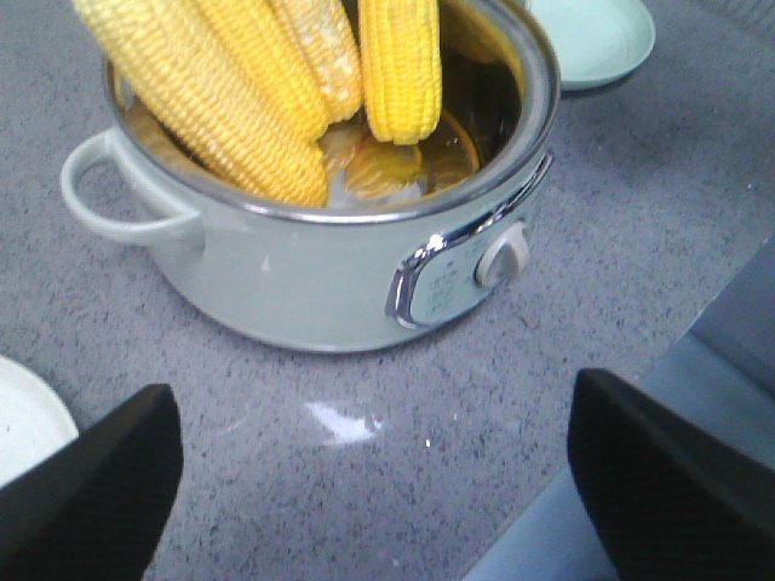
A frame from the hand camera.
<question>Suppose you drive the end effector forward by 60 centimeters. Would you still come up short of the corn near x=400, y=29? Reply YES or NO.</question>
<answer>NO</answer>
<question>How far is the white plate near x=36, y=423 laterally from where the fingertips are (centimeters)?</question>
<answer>17.2 to the left</answer>
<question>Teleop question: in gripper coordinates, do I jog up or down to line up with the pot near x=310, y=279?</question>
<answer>down</answer>
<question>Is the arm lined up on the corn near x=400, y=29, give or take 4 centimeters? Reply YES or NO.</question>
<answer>NO</answer>
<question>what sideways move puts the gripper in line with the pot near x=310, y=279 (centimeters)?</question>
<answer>2.8 to the left</answer>
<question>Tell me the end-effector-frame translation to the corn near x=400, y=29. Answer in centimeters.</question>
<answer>1.9 to the right; 7.0 up; 27.8 forward</answer>
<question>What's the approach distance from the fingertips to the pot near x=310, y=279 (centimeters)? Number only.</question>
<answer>16.0</answer>
